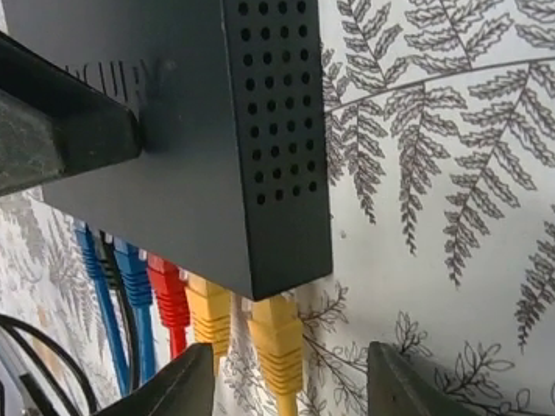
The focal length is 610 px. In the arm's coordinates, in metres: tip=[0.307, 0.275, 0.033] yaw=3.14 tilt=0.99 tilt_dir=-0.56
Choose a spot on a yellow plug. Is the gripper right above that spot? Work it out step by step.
Yellow plug: pixel (275, 324)
Where the gripper would land: (347, 333)
Offset right in the picture: about -0.010 m
Offset up in the picture: about 0.004 m
Picture right, in the arm's axes = (cos(yaw), sin(yaw)) = (cos(3.14), sin(3.14)) = (-1.000, 0.002)
Picture up, in the arm's axes = (-sin(yaw), cos(yaw)) = (-0.002, -1.000)
Move = offset right * picture right + offset up * picture up = -0.010 * (-1.000, 0.002) + 0.004 * (-0.002, -1.000) = (0.010, -0.004) m
Goal = tip + move = (0.307, 0.275) + (0.010, -0.004) = (0.317, 0.271) m
Distance to move = sqrt(0.010^2 + (-0.004)^2) = 0.011 m
Lined up (within 0.02 m)? 0.011 < 0.02, so yes
